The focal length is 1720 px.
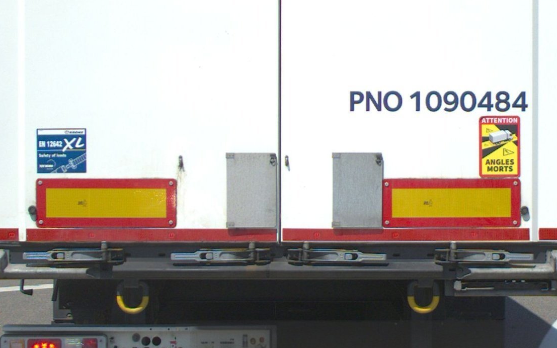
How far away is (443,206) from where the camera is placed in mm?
6953

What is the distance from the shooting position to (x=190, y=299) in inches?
352

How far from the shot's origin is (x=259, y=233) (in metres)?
7.25

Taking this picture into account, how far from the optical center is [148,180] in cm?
732

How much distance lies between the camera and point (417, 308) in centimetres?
891

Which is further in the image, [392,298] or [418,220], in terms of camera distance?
[392,298]

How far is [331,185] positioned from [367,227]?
9.7 inches

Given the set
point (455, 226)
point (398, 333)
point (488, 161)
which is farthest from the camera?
point (398, 333)

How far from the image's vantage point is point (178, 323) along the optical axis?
9.53 meters

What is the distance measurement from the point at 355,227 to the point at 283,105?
61cm

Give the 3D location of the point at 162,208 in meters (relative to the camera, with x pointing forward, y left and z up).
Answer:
(6.96, 0.47, -0.14)

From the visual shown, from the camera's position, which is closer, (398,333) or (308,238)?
(308,238)

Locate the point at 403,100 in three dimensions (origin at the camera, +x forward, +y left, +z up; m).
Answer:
(7.30, -0.53, 0.31)

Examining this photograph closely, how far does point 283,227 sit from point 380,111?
2.06 ft

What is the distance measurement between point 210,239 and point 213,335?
3.06 meters

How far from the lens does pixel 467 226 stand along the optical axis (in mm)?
6975

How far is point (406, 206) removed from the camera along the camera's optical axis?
6967mm

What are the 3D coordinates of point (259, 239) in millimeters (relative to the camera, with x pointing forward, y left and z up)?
(6975, 77, -261)

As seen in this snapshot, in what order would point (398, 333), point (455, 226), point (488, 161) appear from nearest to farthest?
point (455, 226) → point (488, 161) → point (398, 333)

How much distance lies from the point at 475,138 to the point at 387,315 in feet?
7.52

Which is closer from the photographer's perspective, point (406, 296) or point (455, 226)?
point (455, 226)

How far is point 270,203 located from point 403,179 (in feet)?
1.90

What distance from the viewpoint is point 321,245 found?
6955mm
